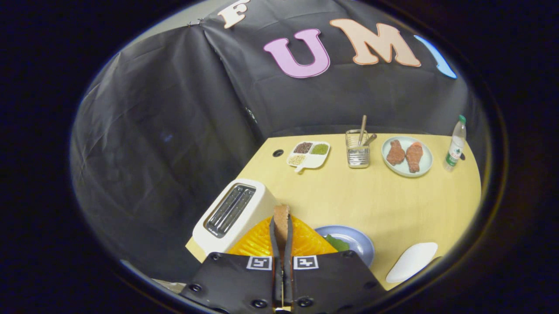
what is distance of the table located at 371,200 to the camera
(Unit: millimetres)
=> 327 millimetres
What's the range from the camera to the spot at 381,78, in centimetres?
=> 38.9 centimetres
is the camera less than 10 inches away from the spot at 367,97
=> Nope
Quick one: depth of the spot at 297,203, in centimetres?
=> 41.8 centimetres
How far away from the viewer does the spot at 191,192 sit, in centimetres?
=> 61.2 centimetres
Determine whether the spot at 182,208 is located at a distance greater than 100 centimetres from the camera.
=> Nope
